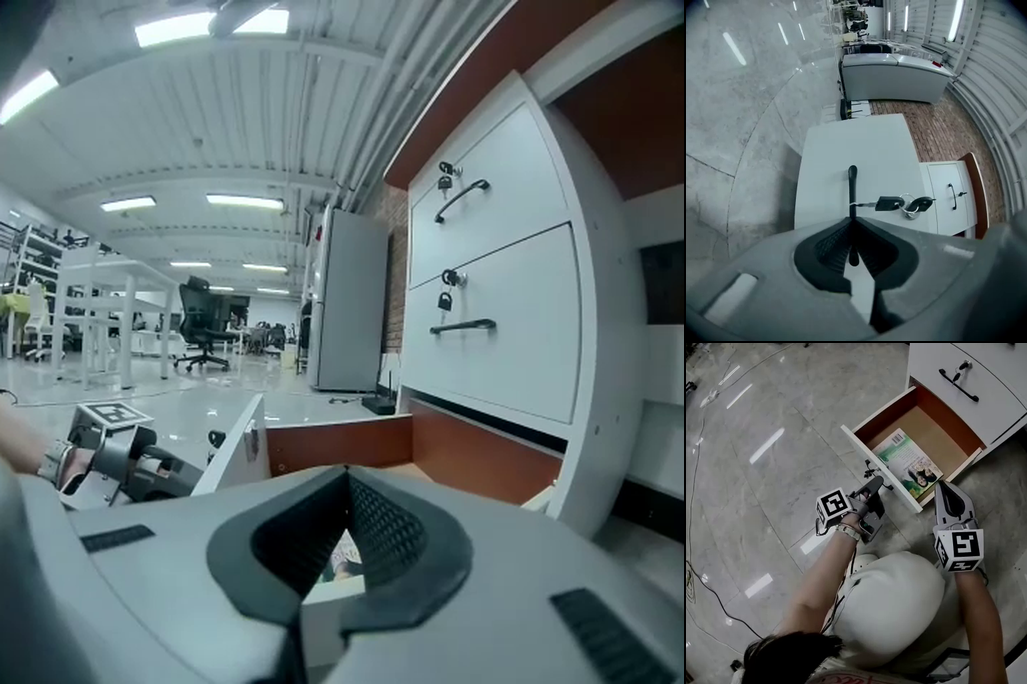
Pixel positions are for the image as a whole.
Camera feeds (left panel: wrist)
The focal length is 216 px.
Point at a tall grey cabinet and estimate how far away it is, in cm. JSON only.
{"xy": [351, 294], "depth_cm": 167.6}
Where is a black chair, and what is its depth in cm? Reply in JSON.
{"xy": [198, 309], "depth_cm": 235.3}
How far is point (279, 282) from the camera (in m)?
4.665
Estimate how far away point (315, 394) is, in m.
1.596
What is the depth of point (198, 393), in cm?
121.8
